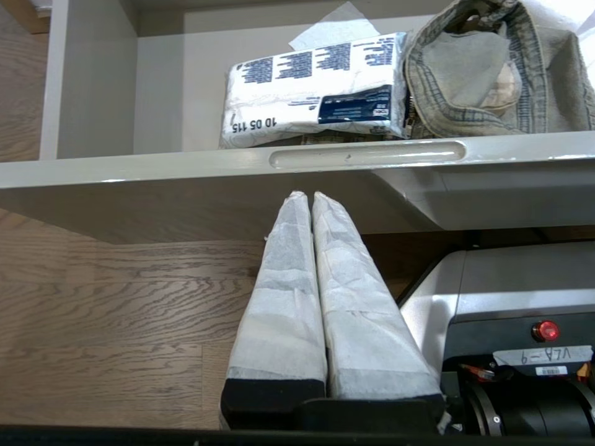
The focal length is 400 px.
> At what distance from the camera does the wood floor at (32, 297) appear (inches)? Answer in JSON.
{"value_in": 33.4}
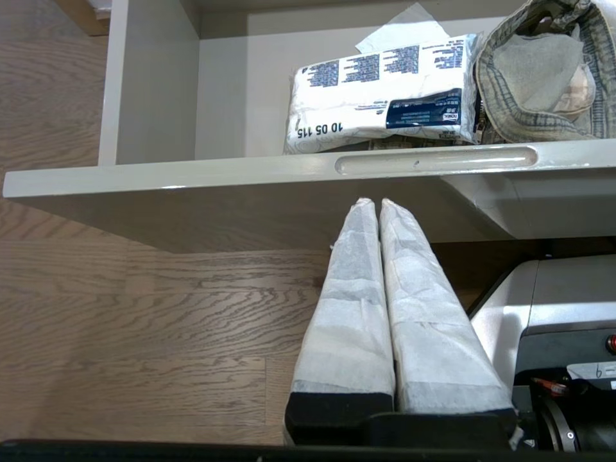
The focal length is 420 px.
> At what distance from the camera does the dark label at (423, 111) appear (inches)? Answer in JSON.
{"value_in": 15.4}
